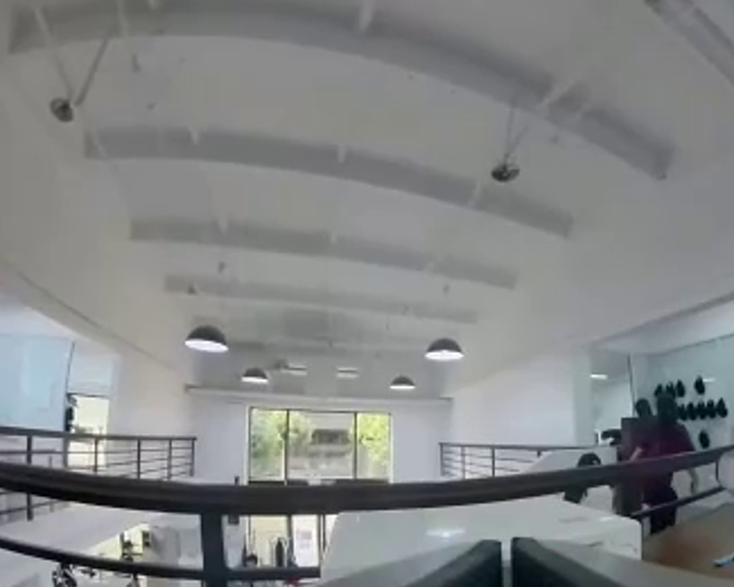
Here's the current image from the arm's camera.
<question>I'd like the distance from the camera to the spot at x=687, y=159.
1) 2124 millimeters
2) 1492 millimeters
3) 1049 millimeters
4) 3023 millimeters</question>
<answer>1)</answer>
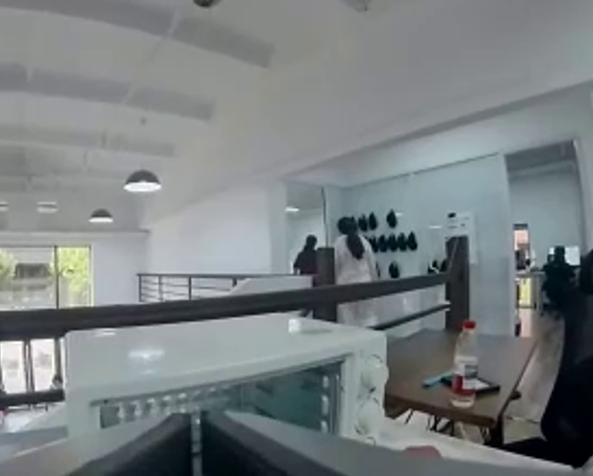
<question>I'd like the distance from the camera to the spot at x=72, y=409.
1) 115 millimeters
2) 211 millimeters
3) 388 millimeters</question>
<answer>2)</answer>
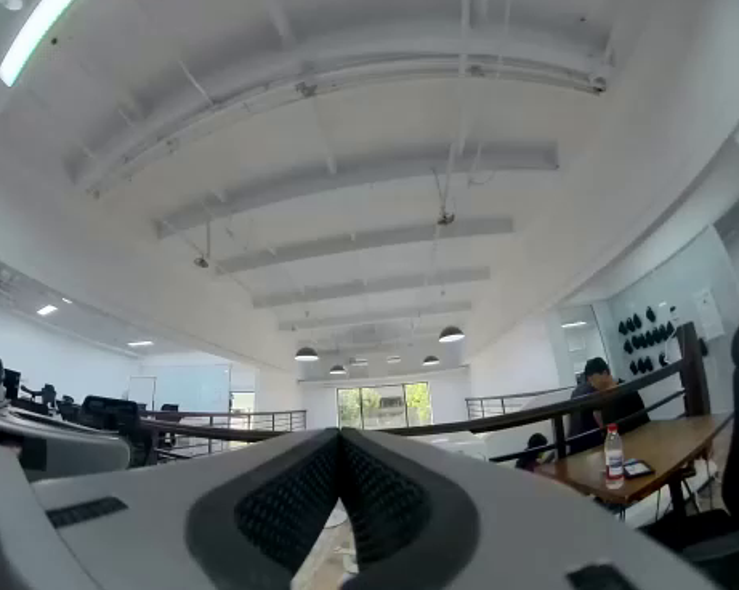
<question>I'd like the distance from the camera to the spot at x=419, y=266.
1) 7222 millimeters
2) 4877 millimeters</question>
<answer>2)</answer>
